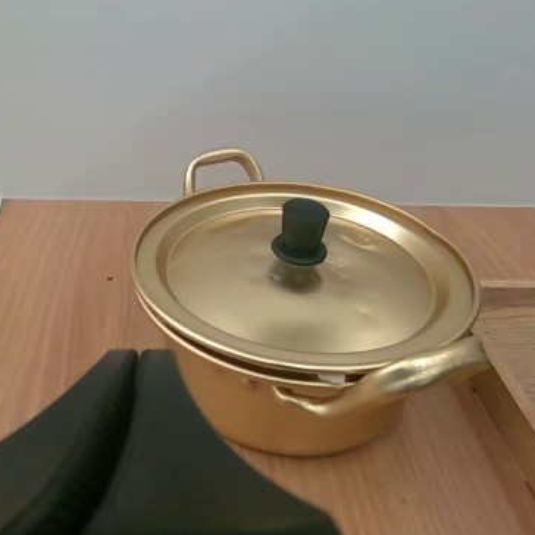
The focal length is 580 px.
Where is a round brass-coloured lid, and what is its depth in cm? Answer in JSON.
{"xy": [391, 293], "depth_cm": 26.9}
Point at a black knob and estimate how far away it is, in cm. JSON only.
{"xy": [300, 247], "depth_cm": 27.8}
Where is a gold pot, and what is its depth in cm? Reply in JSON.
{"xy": [310, 303], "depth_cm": 25.8}
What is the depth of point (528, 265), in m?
0.427
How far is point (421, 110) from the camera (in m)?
0.464
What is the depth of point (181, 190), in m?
0.496
